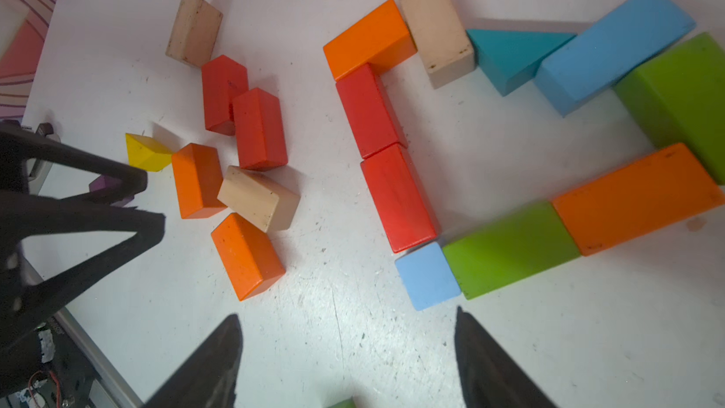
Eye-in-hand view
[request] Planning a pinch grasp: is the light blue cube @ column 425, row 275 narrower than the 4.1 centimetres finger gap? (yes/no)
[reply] Yes.
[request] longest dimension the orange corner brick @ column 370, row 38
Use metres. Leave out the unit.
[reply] 0.060
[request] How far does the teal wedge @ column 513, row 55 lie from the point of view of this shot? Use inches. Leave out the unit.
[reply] 6.7
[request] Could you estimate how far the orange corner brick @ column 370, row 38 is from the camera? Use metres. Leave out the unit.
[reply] 0.207
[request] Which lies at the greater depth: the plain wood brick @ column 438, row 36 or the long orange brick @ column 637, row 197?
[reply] plain wood brick
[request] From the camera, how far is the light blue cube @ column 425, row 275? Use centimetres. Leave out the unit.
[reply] 17.4
